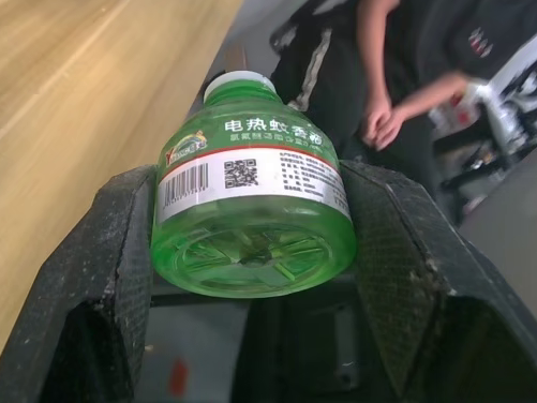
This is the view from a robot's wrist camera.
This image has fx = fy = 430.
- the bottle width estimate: 38 millimeters
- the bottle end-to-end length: 58 millimeters
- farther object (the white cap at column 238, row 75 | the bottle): The white cap
